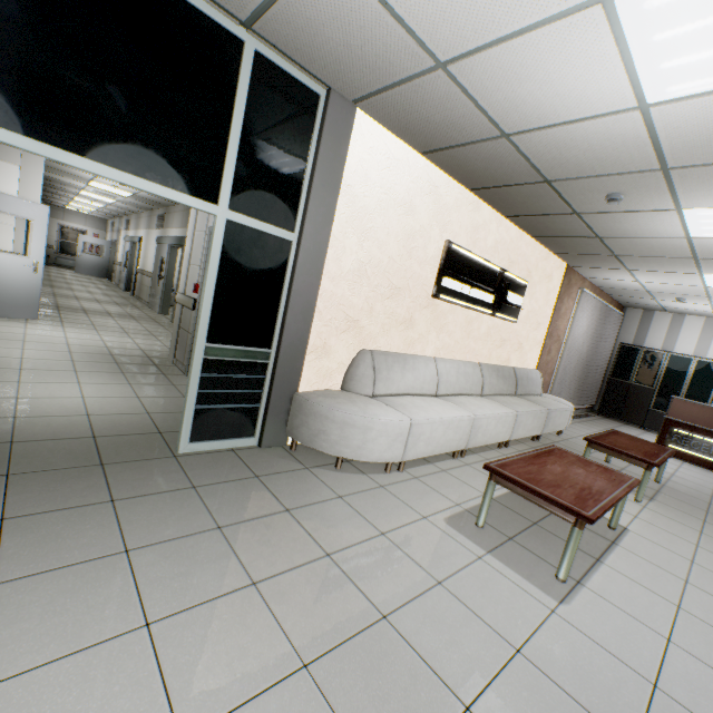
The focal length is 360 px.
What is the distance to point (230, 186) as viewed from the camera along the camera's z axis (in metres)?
2.78

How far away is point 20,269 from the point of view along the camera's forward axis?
20.2 ft

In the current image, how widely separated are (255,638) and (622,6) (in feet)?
11.6

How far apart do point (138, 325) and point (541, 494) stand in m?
8.78

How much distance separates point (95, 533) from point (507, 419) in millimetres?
4608

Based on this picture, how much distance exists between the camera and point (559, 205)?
438 cm

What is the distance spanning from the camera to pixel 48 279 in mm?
13555

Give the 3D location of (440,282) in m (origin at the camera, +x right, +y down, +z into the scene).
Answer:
(1.09, -0.96, 4.61)

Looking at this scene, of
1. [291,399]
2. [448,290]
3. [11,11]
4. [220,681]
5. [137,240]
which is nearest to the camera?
[220,681]

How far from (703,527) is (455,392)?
3.05 meters

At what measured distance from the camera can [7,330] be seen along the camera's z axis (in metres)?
5.53

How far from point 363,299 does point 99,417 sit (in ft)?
9.27

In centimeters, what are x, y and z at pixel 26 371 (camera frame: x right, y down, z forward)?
(-377, 17, 407)

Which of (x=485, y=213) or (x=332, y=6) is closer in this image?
(x=332, y=6)

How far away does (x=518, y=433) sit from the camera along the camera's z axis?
5.32m

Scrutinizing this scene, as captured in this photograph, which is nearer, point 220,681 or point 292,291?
point 220,681

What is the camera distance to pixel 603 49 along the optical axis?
81.3 inches

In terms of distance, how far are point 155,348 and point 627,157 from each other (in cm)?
712

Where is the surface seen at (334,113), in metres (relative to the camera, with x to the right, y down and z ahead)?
(-0.19, -2.12, 3.11)

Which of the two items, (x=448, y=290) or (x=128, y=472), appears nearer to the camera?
(x=128, y=472)

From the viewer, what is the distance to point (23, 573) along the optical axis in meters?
1.66

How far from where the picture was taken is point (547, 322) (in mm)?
7285

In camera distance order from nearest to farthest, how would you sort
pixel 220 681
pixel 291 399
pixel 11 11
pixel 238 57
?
pixel 220 681 < pixel 11 11 < pixel 238 57 < pixel 291 399
